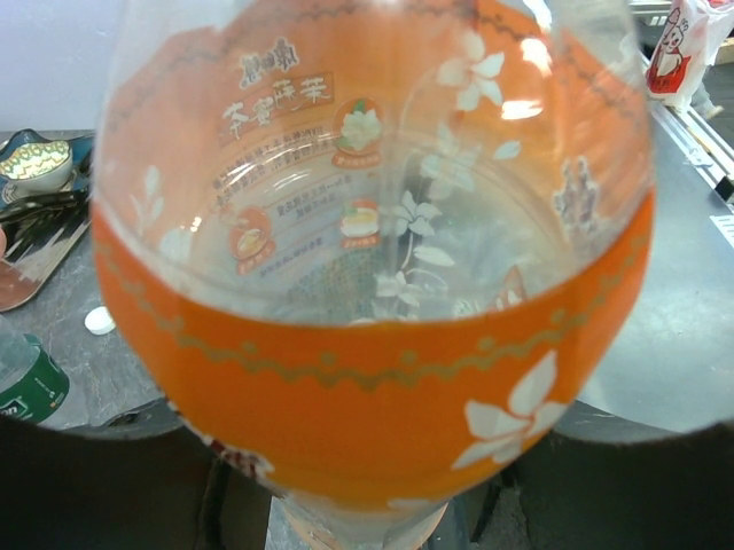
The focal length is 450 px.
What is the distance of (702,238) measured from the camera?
1.985 feet

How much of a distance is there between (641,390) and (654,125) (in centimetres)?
54.6

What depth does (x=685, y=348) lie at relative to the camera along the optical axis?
0.494 meters

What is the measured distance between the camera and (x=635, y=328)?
510 millimetres

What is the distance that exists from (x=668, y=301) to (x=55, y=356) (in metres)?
0.708

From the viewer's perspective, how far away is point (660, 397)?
45.7 centimetres

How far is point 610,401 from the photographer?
0.455 meters

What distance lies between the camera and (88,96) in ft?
2.545

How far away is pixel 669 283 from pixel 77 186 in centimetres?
80.2

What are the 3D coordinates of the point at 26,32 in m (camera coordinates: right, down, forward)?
(-0.544, -0.385, 0.701)

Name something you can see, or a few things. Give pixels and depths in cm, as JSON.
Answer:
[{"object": "green-label bottle", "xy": [28, 379], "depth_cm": 35.7}, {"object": "loose white cap", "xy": [100, 321], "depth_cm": 51.3}]

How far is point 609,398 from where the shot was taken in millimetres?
457

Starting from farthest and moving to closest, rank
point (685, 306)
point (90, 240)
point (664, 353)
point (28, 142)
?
point (28, 142), point (90, 240), point (685, 306), point (664, 353)

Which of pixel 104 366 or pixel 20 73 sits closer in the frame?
pixel 104 366

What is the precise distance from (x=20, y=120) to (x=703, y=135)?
1.211m

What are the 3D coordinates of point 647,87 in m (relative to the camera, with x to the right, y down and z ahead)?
(0.501, -0.347, 0.813)

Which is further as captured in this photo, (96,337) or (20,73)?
(20,73)

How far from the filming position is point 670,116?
2.633ft
